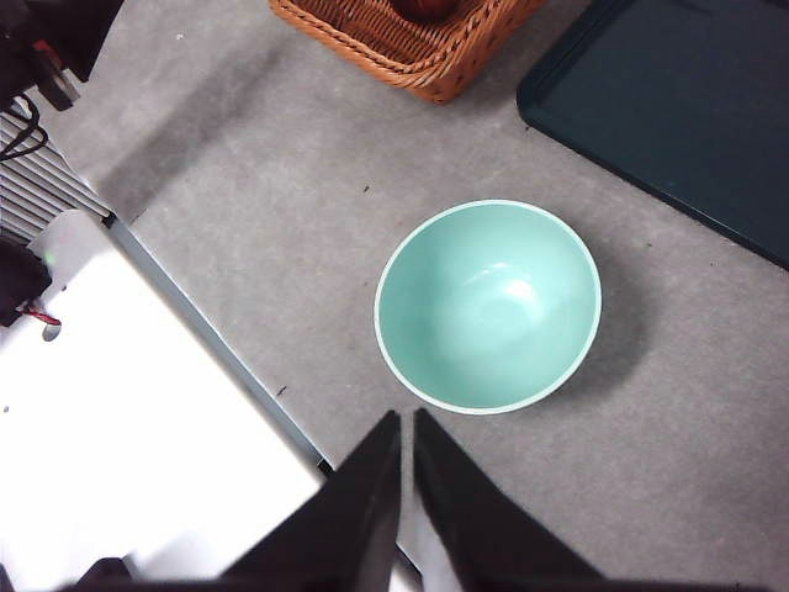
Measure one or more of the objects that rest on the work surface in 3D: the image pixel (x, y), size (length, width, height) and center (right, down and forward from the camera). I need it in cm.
1. mint green bowl: [491, 306]; [12.2, 11.8, 3.9]; [5.4, 0.9, 32.6] cm

